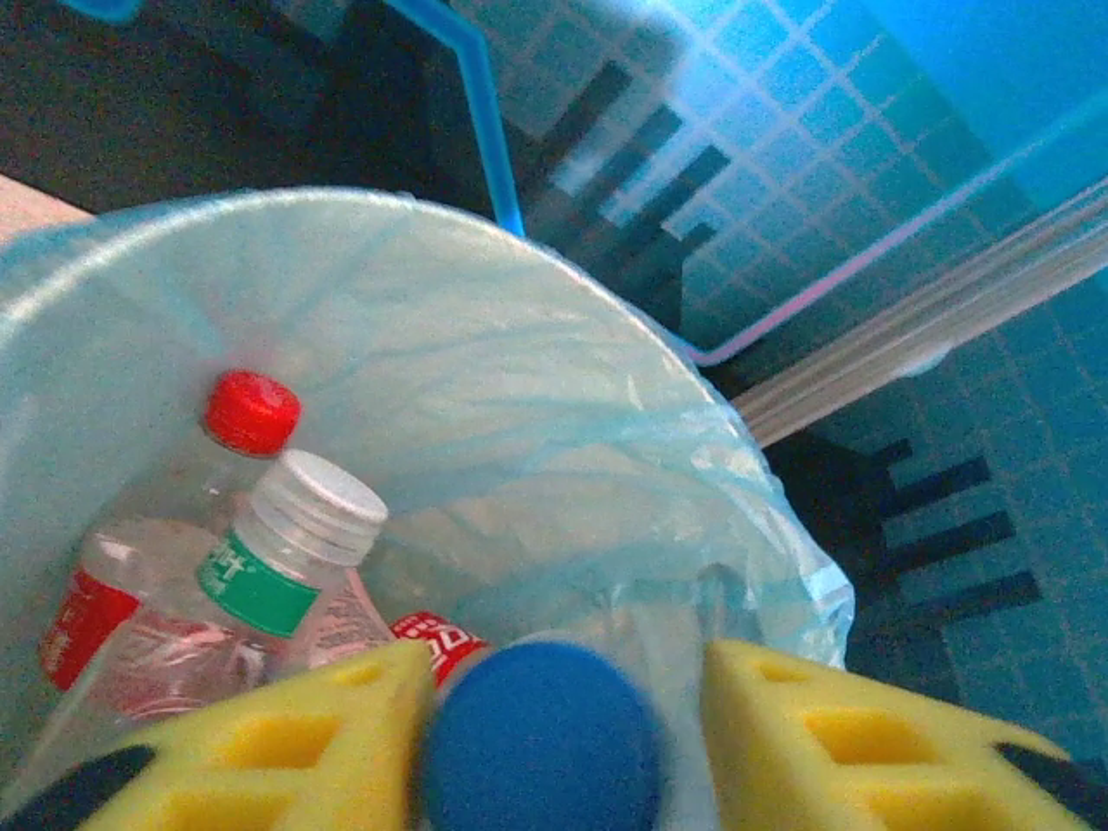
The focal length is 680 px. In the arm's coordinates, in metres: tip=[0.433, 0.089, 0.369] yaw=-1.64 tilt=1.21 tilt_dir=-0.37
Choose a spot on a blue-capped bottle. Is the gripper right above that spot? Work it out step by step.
Blue-capped bottle: at (541, 745)
Going straight down, the gripper lands at: (566, 674)
Gap right in the picture ≈ -0.009 m
Gap up in the picture ≈ -0.012 m
Picture right, in the arm's axes = (cos(yaw), sin(yaw)) = (cos(-1.64), sin(-1.64)) = (-0.069, -0.998)
Picture up, in the arm's axes = (-sin(yaw), cos(yaw)) = (0.998, -0.069)
Move = gap right * picture right + gap up * picture up = -0.009 * (-0.069, -0.998) + (-0.012) * (0.998, -0.069) = (-0.011, 0.010) m
Target = tip + move = (0.433, 0.089) + (-0.011, 0.010) = (0.422, 0.099) m
Length of the move = sqrt((-0.011)^2 + 0.010^2) = 0.015 m
Lined up (within 0.02 m)? 0.015 < 0.02, so yes
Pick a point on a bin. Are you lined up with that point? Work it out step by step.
Bin: at (573, 400)
Going straight down, the gripper lands at: (566, 674)
Gap right in the picture ≈ 0.081 m
Gap up in the picture ≈ 0.148 m
Picture right, in the arm's axes = (cos(yaw), sin(yaw)) = (cos(-1.64), sin(-1.64)) = (-0.069, -0.998)
Picture up, in the arm's axes = (-sin(yaw), cos(yaw)) = (0.998, -0.069)
Move = gap right * picture right + gap up * picture up = 0.081 * (-0.069, -0.998) + 0.148 * (0.998, -0.069) = (0.142, -0.091) m
Target = tip + move = (0.433, 0.089) + (0.142, -0.091) = (0.575, -0.002) m
Length of the move = sqrt(0.142^2 + (-0.091)^2) = 0.169 m
Lined up (within 0.02 m)? 0.169 >= 0.02, so no
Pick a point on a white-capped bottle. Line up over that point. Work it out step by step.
White-capped bottle: at (307, 506)
Going straight down, the gripper lands at: (566, 674)
Gap right in the picture ≈ -0.010 m
Gap up in the picture ≈ 0.072 m
Picture right, in the arm's axes = (cos(yaw), sin(yaw)) = (cos(-1.64), sin(-1.64)) = (-0.069, -0.998)
Picture up, in the arm's axes = (-sin(yaw), cos(yaw)) = (0.998, -0.069)
Move = gap right * picture right + gap up * picture up = -0.010 * (-0.069, -0.998) + 0.072 * (0.998, -0.069) = (0.073, 0.005) m
Target = tip + move = (0.433, 0.089) + (0.073, 0.005) = (0.506, 0.094) m
Length of the move = sqrt(0.073^2 + 0.005^2) = 0.073 m
Lined up already (within 0.02 m)? 0.073 >= 0.02, so no
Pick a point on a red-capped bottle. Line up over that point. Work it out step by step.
Red-capped bottle: at (253, 412)
Going straight down, the gripper lands at: (566, 674)
Gap right in the picture ≈ -0.029 m
Gap up in the picture ≈ 0.114 m
Picture right, in the arm's axes = (cos(yaw), sin(yaw)) = (cos(-1.64), sin(-1.64)) = (-0.069, -0.998)
Picture up, in the arm's axes = (-sin(yaw), cos(yaw)) = (0.998, -0.069)
Move = gap right * picture right + gap up * picture up = -0.029 * (-0.069, -0.998) + 0.114 * (0.998, -0.069) = (0.116, 0.021) m
Target = tip + move = (0.433, 0.089) + (0.116, 0.021) = (0.549, 0.110) m
Length of the move = sqrt(0.116^2 + 0.021^2) = 0.118 m
Lined up already (within 0.02 m)? 0.118 >= 0.02, so no
